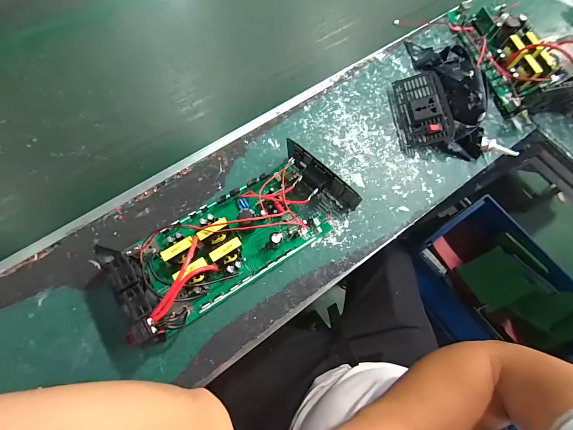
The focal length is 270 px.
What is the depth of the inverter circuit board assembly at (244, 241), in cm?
36.3
